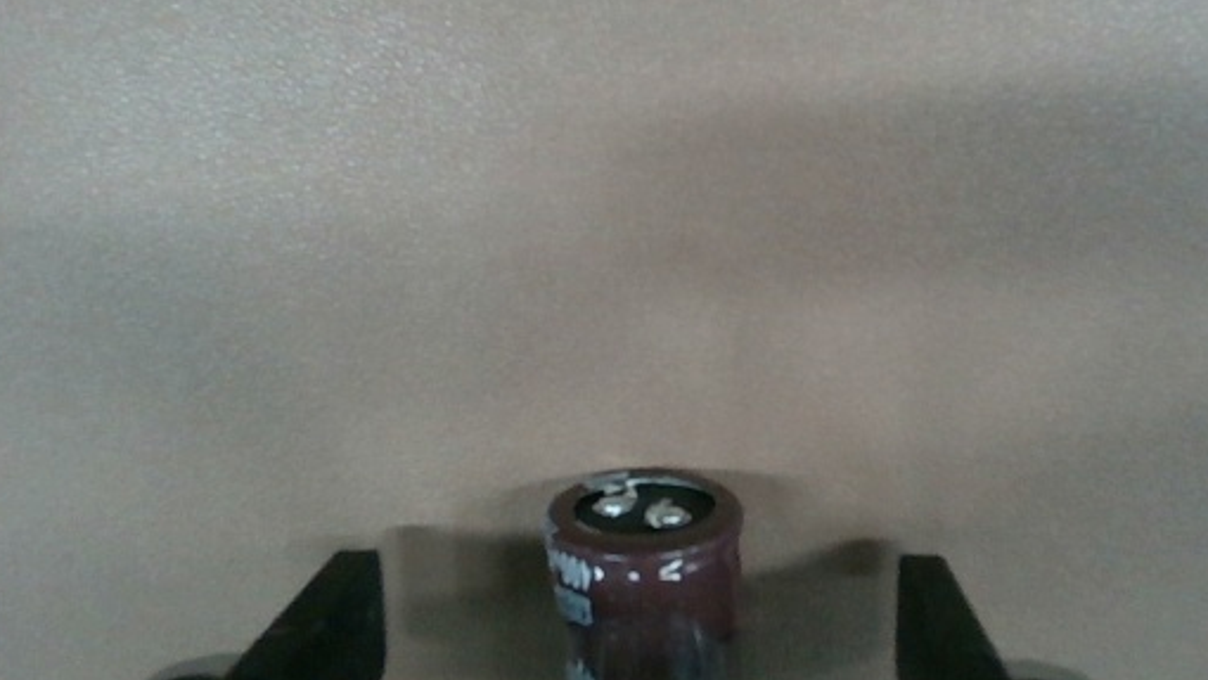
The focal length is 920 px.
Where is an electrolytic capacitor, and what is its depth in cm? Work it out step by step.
Location: (645, 560)
Opposite edges: (572, 644), (730, 644)
Apparent span = 730 - 572 = 158 px
Physical span ~ 2.2 cm
Depth = focal length * physical span / apparent span = 920 * 2.2 / 158 = 12.8 cm
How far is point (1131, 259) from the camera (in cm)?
14.4
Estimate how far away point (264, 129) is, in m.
0.14
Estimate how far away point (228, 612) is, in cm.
15.8
